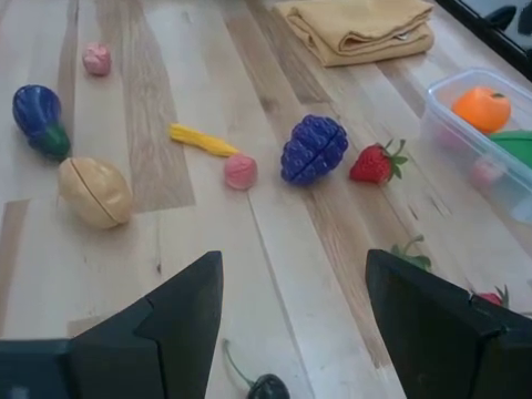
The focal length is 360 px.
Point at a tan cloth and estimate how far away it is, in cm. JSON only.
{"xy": [353, 31], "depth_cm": 42.5}
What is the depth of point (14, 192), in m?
0.267
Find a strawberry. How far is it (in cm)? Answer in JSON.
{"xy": [375, 170], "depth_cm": 31.4}
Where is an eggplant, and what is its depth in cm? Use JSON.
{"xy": [34, 103], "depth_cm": 28.6}
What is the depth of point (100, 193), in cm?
23.5
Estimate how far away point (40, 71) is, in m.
0.358
